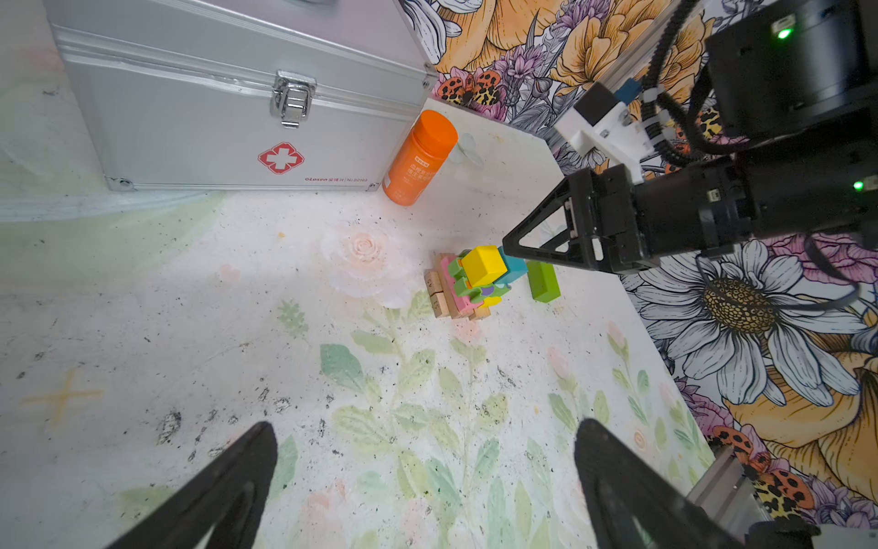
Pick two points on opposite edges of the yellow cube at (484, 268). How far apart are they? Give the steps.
Real size ≈ 3.7 cm
Opposite edges: (475, 247), (491, 282)
Apparent size = √((491 − 475)² + (282 − 247)²) = 38 px
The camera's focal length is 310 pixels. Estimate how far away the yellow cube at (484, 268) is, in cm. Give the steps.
Distance = focal length × real size ÷ apparent size = 310 × 3.7 ÷ 38 = 30.2 cm
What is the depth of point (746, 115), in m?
0.177
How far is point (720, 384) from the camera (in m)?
0.587
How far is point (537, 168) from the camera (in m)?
0.699
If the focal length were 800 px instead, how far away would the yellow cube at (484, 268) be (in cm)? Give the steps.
Distance = focal length × real size ÷ apparent size = 800 × 3.7 ÷ 38 = 77.9 cm
